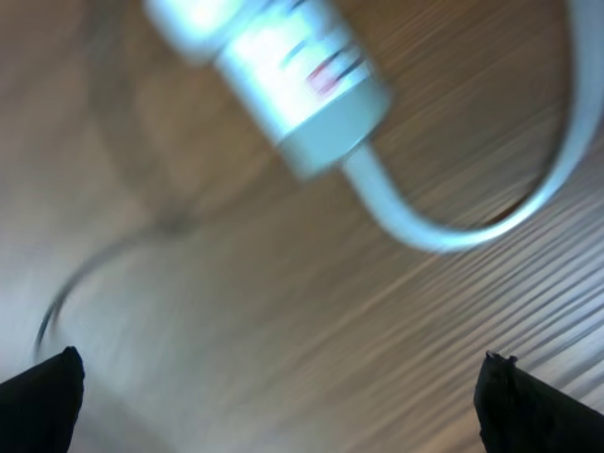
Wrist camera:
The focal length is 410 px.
Operator: Need depth of the spot at pixel (430, 324) from the camera. Use a full sentence.
Robot: The scene depth at the spot at pixel (430, 324) is 0.290 meters.
Operator: What distance separates the spot at pixel (459, 384) from the camera? Use a full sentence.
Robot: The picture puts the spot at pixel (459, 384) at a depth of 0.291 meters.
Operator: Find the distance between the spot at pixel (351, 100) and the spot at pixel (286, 222). Use a full sentence.
Robot: The segment joining the spot at pixel (351, 100) and the spot at pixel (286, 222) has a length of 0.092 meters.
